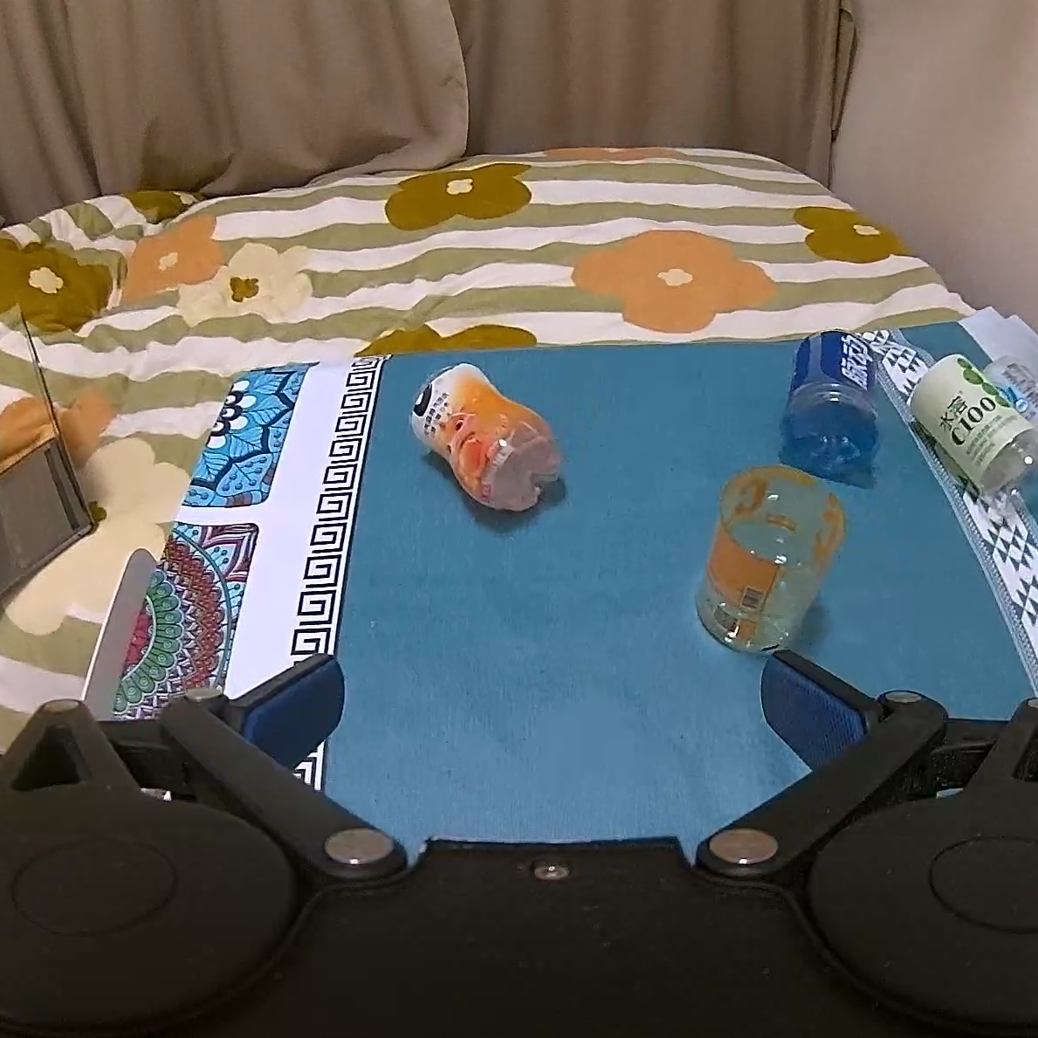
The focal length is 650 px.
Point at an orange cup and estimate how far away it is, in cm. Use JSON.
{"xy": [491, 448], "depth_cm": 34.6}
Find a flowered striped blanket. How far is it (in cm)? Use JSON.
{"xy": [478, 247], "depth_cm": 95.9}
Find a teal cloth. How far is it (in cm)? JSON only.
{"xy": [566, 605], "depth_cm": 34.5}
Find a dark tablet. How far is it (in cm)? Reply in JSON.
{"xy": [16, 518], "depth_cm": 62.3}
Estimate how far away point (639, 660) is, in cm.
32.3
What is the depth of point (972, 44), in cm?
74.6
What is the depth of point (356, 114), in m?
1.17
